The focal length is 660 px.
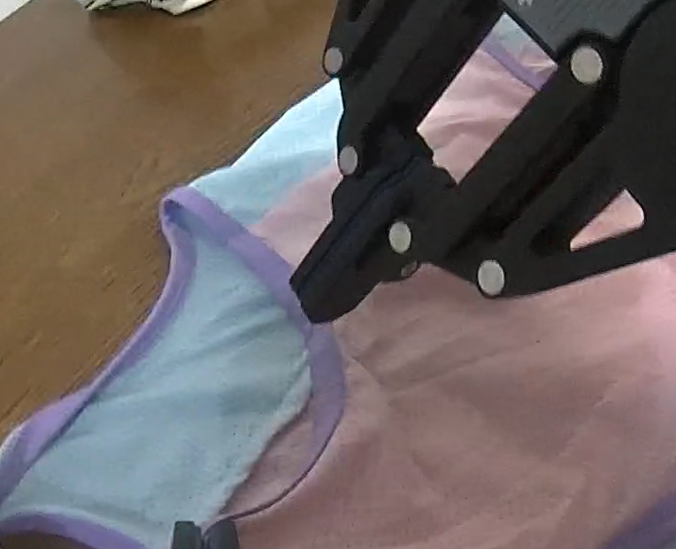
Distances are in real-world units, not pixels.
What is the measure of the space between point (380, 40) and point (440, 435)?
4.40 inches

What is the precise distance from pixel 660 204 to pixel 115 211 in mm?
243

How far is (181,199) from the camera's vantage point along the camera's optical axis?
26.2 centimetres

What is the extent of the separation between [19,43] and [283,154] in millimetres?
325

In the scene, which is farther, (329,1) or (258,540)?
(329,1)

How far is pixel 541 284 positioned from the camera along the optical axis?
5.32 inches

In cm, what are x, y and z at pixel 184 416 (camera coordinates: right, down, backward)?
(-4.9, 4.6, -20.5)

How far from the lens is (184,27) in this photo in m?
0.410

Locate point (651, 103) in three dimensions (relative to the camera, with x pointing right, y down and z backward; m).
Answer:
(0.060, -0.034, -0.111)

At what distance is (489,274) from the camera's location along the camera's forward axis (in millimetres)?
145

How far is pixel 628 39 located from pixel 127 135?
276 millimetres

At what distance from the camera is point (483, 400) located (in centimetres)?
19.6

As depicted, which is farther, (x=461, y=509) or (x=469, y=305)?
(x=469, y=305)

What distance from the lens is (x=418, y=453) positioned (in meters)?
0.187

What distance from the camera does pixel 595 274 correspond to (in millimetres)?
124

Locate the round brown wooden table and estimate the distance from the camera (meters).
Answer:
(26,203), 0.314 meters

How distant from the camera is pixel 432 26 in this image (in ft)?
0.483

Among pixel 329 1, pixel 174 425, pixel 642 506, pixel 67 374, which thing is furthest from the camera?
pixel 329 1
